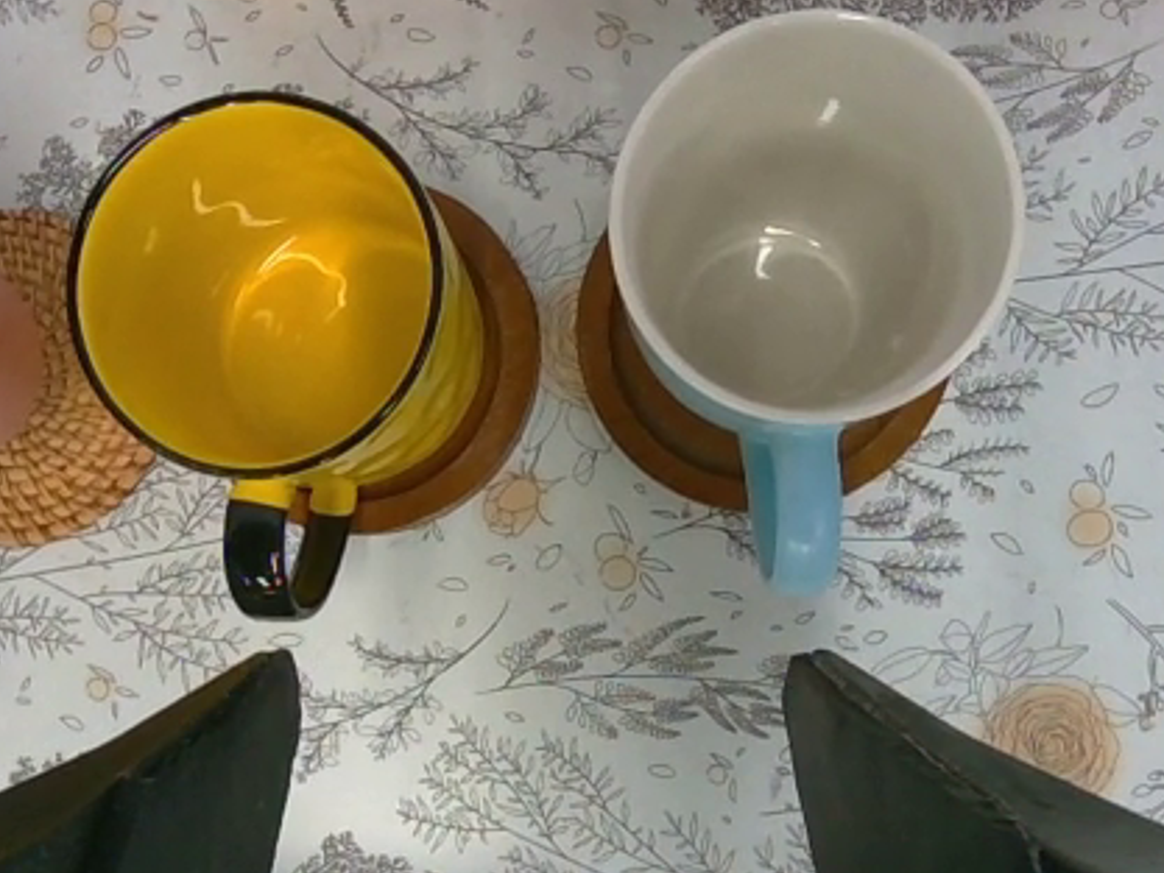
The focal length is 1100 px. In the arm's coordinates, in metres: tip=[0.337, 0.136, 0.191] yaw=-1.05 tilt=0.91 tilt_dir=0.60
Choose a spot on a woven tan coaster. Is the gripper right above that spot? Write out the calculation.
Woven tan coaster: at (32, 458)
Going straight down, the gripper lands at: (612, 622)
Offset right in the image ≈ -0.182 m
Offset up in the image ≈ 0.051 m
Image right, in the arm's axes = (cos(yaw), sin(yaw)) = (cos(-1.05), sin(-1.05)) = (0.498, -0.867)
Image up, in the arm's axes = (-sin(yaw), cos(yaw)) = (0.867, 0.498)
Move = offset right * image right + offset up * image up = -0.182 * (0.498, -0.867) + 0.051 * (0.867, 0.498) = (-0.046, 0.183) m
New position = tip + move = (0.337, 0.136) + (-0.046, 0.183) = (0.291, 0.319) m
Length of the move = sqrt((-0.046)^2 + 0.183^2) = 0.189 m
Lined up (within 0.02 m)? 0.189 >= 0.02, so no
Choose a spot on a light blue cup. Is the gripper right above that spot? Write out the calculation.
Light blue cup: at (816, 227)
Going straight down, the gripper lands at: (612, 622)
Offset right in the image ≈ 0.059 m
Offset up in the image ≈ 0.110 m
Image right, in the arm's axes = (cos(yaw), sin(yaw)) = (cos(-1.05), sin(-1.05)) = (0.498, -0.867)
Image up, in the arm's axes = (-sin(yaw), cos(yaw)) = (0.867, 0.498)
Move = offset right * image right + offset up * image up = 0.059 * (0.498, -0.867) + 0.110 * (0.867, 0.498) = (0.125, 0.004) m
New position = tip + move = (0.337, 0.136) + (0.125, 0.004) = (0.462, 0.140) m
Length of the move = sqrt(0.125^2 + 0.004^2) = 0.125 m
Lined up (within 0.02 m)? 0.125 >= 0.02, so no
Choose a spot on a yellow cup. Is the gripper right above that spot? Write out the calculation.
Yellow cup: at (266, 283)
Going straight down, the gripper lands at: (612, 622)
Offset right in the image ≈ -0.101 m
Offset up in the image ≈ 0.102 m
Image right, in the arm's axes = (cos(yaw), sin(yaw)) = (cos(-1.05), sin(-1.05)) = (0.498, -0.867)
Image up, in the arm's axes = (-sin(yaw), cos(yaw)) = (0.867, 0.498)
Move = offset right * image right + offset up * image up = -0.101 * (0.498, -0.867) + 0.102 * (0.867, 0.498) = (0.038, 0.138) m
New position = tip + move = (0.337, 0.136) + (0.038, 0.138) = (0.375, 0.274) m
Length of the move = sqrt(0.038^2 + 0.138^2) = 0.143 m
Lined up (within 0.02 m)? 0.143 >= 0.02, so no
